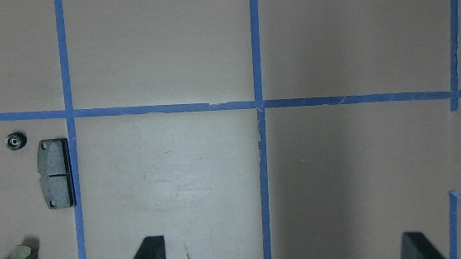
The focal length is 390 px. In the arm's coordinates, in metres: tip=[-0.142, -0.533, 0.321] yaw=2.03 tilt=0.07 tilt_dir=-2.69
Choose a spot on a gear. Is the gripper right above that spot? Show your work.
Gear: pixel (17, 140)
Spot straight below the gripper: (263, 137)
Offset right in the image ≈ -0.310 m
Offset up in the image ≈ 0.003 m
Image right, in the arm's axes = (cos(yaw), sin(yaw)) = (cos(2.03), sin(2.03)) = (-0.443, 0.896)
Image up, in the arm's axes = (-sin(yaw), cos(yaw)) = (-0.896, -0.443)
Move = offset right × image right + offset up × image up = -0.310 × (-0.443, 0.896) + 0.003 × (-0.896, -0.443) = (0.135, -0.279) m
Goal = tip + move = (-0.142, -0.533) + (0.135, -0.279) = (-0.007, -0.812) m
Distance to move = √(0.135² + (-0.279)²) = 0.310 m
Lined up (within 0.02 m)? 0.310 ≥ 0.02, so no
